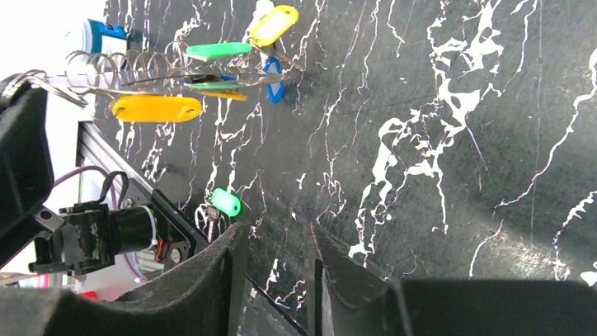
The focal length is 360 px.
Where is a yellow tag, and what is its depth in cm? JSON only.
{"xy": [135, 107], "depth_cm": 18.1}
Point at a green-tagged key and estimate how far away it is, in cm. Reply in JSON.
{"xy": [225, 201], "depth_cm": 40.1}
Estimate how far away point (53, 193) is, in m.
0.710
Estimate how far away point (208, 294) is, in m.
0.088
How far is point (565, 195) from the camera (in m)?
0.200
